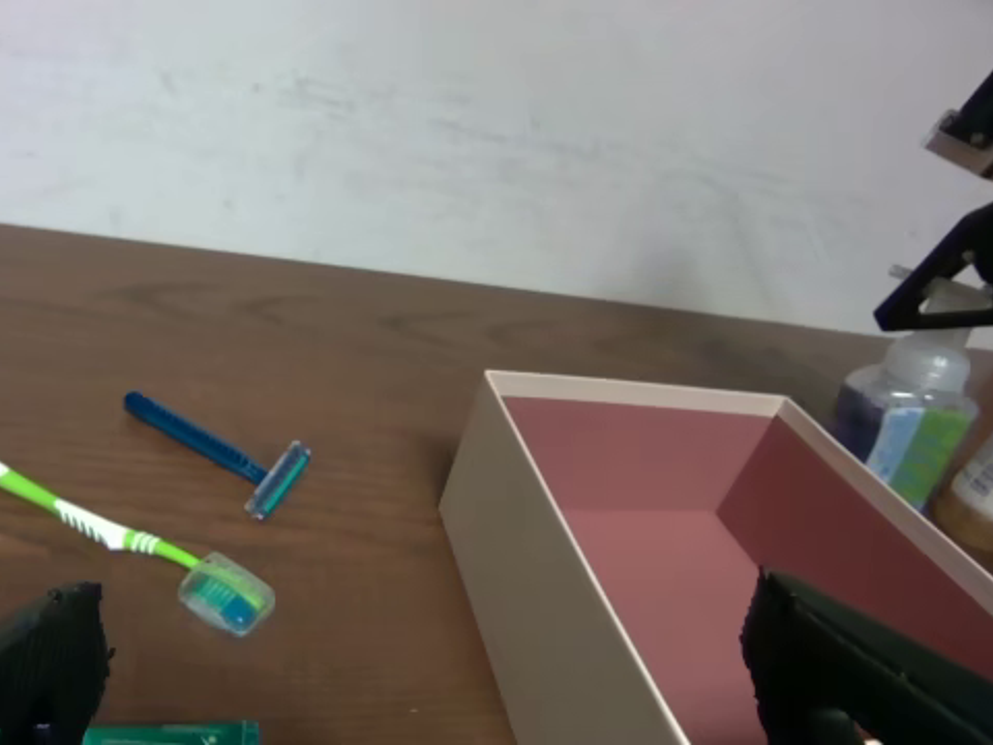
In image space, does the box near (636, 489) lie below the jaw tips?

No

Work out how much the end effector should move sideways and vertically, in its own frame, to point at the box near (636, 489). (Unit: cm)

Right: 13.6 centimetres, down: 17.0 centimetres

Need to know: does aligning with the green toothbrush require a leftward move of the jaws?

Yes

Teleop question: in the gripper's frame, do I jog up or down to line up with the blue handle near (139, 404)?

Down

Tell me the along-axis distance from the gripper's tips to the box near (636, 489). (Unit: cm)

Around 26.6 centimetres

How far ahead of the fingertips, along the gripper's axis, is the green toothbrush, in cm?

Around 14.6 centimetres

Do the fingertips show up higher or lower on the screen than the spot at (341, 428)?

Lower

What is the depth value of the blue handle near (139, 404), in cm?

Around 38.1 centimetres

